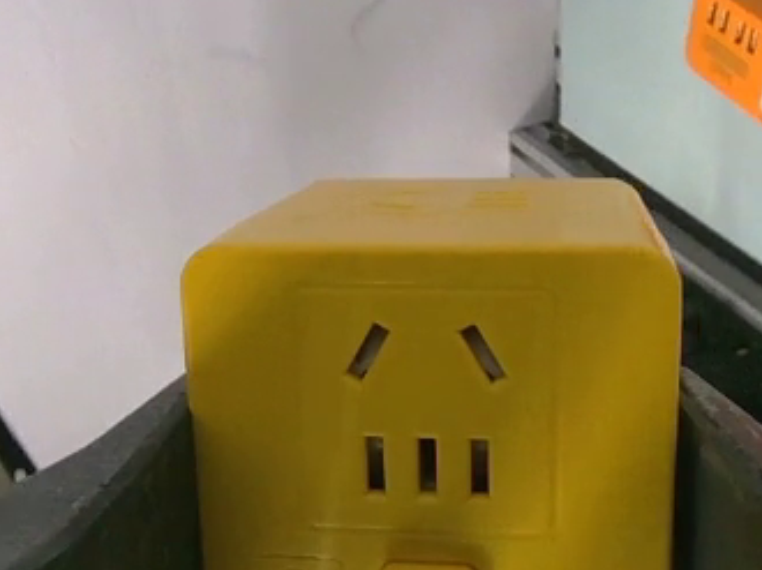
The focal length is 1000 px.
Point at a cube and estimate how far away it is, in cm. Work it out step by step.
Location: (430, 428)
Opposite edges: (195, 443), (675, 443)
Size in the image = 675 − 195 = 480 px
Actual size ≈ 5.7 cm
Depth = focal length × actual size ÷ size in the image = 1000 × 5.7 ÷ 480 = 11.9 cm
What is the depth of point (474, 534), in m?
0.12
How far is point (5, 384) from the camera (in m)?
0.73
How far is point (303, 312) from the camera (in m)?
0.12
